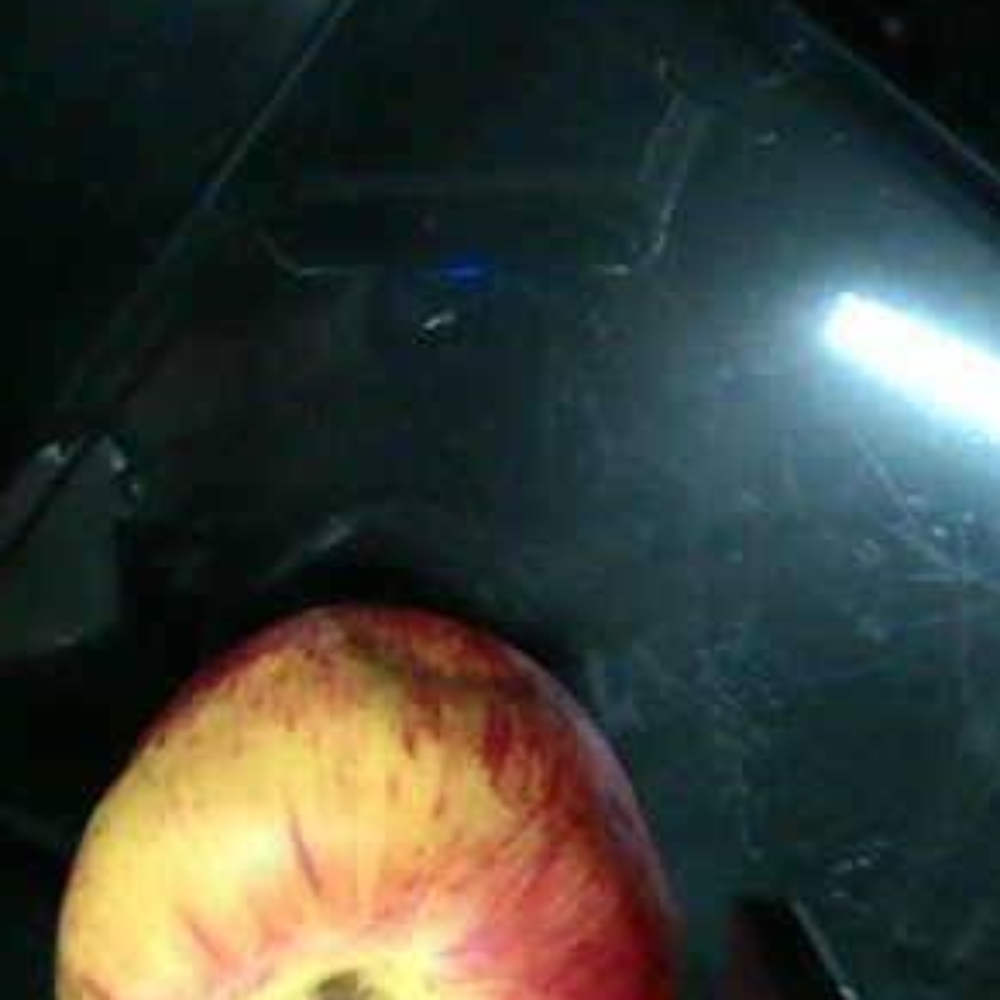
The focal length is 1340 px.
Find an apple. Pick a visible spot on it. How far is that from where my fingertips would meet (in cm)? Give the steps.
Where the fingertips would meet: at (339, 975), depth ≈ 16.4 cm
Apple: at (362, 939), depth ≈ 13.3 cm
Forward = object depth - fingertip depth = 13.3 - 16.4 = -3.1 cm
Right of the fingertips ≈ 0.4 cm
Down from the fingertips ≈ -1.5 cm
Total distance = √(forward² + right² + down²) = √((-3.1)² + 0.4² + (-1.5)²) = 3.5 cm
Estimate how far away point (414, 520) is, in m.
0.20
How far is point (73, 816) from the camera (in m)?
0.20
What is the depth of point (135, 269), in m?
0.19
